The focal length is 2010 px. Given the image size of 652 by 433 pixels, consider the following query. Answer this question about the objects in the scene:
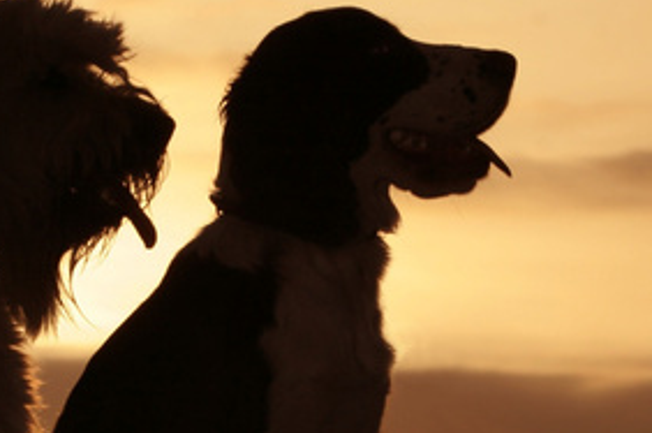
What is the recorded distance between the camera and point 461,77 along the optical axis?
23.8ft

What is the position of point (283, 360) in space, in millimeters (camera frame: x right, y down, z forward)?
(-143, 479, 6709)

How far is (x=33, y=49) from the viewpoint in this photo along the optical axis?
7.48 m

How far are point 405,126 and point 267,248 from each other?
0.73m

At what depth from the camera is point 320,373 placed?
6.73 metres

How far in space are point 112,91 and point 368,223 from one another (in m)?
1.25

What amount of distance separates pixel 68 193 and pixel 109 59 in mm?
595

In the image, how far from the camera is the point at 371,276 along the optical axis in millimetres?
7068

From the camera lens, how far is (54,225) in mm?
7525

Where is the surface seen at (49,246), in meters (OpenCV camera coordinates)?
(-1.03, 0.11, 7.52)

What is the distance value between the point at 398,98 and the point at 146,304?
3.80 feet

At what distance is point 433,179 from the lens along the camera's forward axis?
7.16 metres

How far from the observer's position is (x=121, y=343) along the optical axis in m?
6.97

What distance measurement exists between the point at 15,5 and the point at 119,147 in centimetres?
66

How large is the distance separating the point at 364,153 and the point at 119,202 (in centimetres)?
114

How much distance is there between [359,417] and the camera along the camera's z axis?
6.86 metres

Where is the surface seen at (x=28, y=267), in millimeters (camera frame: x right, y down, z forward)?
(-1100, 188, 7441)

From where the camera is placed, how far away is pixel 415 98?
23.6 ft
